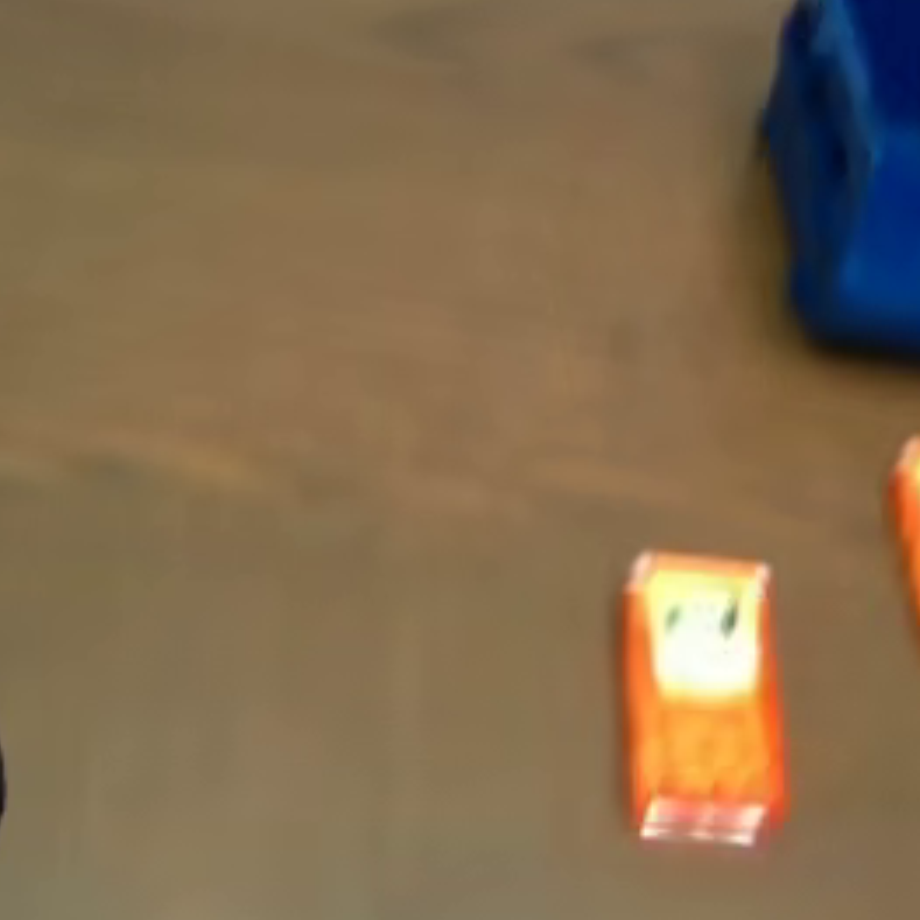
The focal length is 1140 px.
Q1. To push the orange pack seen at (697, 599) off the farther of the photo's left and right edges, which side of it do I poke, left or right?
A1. Right

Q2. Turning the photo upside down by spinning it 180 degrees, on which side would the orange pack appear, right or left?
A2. Left

